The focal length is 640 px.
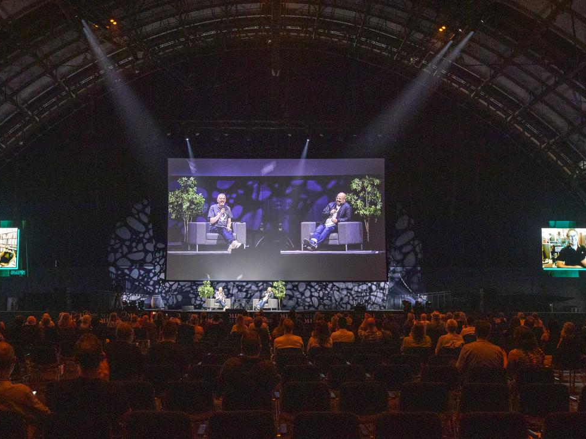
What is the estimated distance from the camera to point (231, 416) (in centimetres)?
358

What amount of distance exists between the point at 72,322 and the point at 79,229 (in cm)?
1099

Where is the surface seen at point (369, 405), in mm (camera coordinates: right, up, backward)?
(644, -1580, -5441)

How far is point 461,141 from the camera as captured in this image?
77.3 feet

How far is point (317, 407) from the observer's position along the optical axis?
16.9ft

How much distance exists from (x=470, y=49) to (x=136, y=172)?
12256 mm

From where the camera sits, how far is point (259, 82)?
2272cm

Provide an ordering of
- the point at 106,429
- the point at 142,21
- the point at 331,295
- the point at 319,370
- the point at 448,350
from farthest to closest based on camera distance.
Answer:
the point at 331,295
the point at 142,21
the point at 448,350
the point at 319,370
the point at 106,429

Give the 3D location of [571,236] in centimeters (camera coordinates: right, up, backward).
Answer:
(961, -58, -2250)

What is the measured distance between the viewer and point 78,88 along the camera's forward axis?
22.0 meters

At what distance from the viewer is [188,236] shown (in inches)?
864

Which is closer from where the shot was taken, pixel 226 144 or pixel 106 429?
pixel 106 429

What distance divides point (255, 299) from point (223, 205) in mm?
3465

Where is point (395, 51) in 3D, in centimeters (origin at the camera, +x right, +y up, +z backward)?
(343, 565, -2158)

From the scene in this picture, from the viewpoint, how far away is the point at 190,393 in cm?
526

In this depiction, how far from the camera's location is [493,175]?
77.1 feet

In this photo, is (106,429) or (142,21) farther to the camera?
(142,21)

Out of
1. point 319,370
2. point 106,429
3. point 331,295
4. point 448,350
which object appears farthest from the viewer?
point 331,295

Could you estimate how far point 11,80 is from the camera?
19.5 meters

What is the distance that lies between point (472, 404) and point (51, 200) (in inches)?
804

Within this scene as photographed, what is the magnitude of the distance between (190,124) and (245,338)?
1694cm

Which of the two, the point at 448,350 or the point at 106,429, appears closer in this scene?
the point at 106,429

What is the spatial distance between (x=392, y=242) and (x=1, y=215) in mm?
14164
